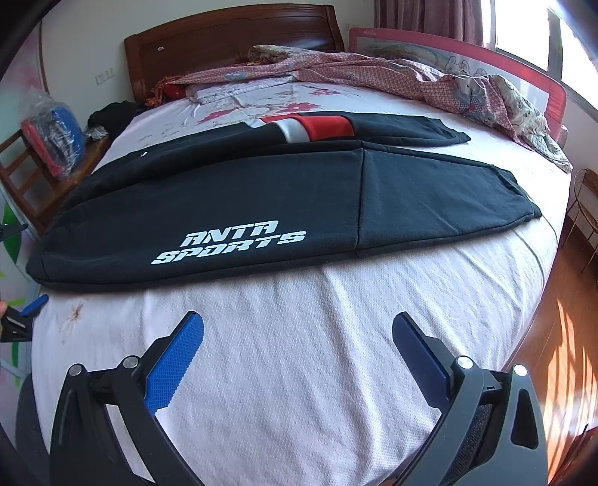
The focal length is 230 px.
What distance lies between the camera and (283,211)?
0.781ft

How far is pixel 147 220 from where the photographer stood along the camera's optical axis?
0.810 feet

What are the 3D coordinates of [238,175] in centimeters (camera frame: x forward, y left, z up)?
(28.9, 7.8, 10.1)

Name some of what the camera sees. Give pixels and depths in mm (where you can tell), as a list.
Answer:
- pink checked blanket (392, 75): 608 mm
- dark wooden headboard (232, 37)
- wooden chair (41, 176)
- dark pants (239, 202): 254 mm
- red bed rail (467, 49)
- white bedsheet (299, 337): 159 mm

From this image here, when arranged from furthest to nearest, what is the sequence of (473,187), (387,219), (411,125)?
(411,125) > (473,187) > (387,219)

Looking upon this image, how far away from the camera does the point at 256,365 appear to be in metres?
0.146

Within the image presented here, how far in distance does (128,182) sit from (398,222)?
0.399 m

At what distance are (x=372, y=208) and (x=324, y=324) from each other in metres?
0.130

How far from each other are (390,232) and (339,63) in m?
1.015

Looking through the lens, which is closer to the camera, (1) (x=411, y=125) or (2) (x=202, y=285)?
(2) (x=202, y=285)

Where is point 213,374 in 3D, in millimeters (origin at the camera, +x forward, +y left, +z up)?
(141, 60, -88)

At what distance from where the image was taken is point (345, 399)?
0.128 meters

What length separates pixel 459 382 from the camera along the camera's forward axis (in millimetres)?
54

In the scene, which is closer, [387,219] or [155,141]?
[387,219]

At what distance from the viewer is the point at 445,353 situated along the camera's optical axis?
2.70 inches

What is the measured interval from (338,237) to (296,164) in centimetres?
15.1

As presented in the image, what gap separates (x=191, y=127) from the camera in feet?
1.669

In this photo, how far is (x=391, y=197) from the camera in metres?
0.240
